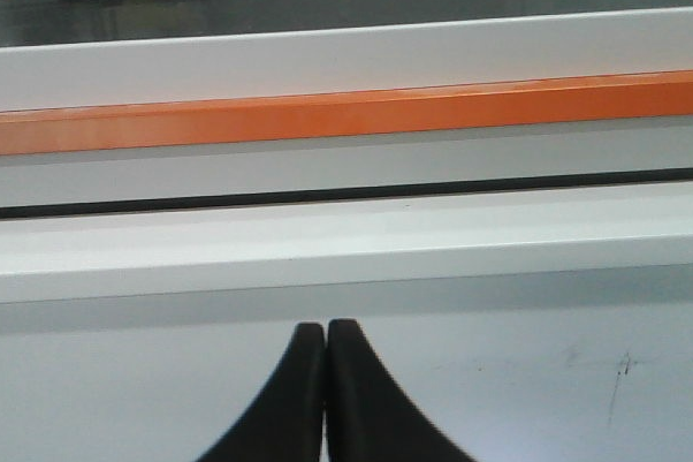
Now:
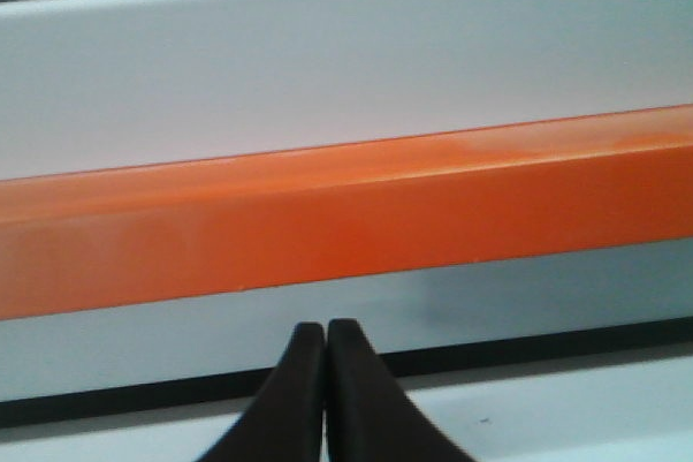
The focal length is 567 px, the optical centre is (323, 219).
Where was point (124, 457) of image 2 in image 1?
[271, 214]
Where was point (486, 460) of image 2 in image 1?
[418, 216]
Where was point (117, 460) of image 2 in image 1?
[268, 214]
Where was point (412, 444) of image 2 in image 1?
on the gripper
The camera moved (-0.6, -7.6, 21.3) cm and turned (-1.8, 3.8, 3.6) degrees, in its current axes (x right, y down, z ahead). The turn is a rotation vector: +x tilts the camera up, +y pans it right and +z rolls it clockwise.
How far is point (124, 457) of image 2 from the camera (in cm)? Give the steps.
Same point in image 1: (271, 214)
Lens distortion: small
With the camera's turn undone = (271, 214) rotated by (1.8, -3.8, -3.6) degrees = (232, 201)
Shift in y = 201 - 457 = -256 px
Pixels from centre = 201 - 219 = -18 px
Depth = (focal length · move down - pixels from centre · move ahead) / shift = (567 · (-7.6) - (-18) · 21.3) / (-256) = (-4309.2 - (-383.4)) / (-256) = -3925.8 / (-256) = 15.3 cm
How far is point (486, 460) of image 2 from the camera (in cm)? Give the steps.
Same point in image 1: (418, 216)
Lens distortion: small
With the camera's turn undone = (418, 216) rotated by (1.8, -3.8, -3.6) degrees = (379, 194)
Shift in y = 194 - 460 = -266 px
Pixels from centre = 194 - 219 = -25 px
Depth = (focal length · move down - pixels from centre · move ahead) / shift = (567 · (-7.6) - (-25) · 21.3) / (-266) = (-4309.2 - (-532.5)) / (-266) = -3776.7 / (-266) = 14.2 cm
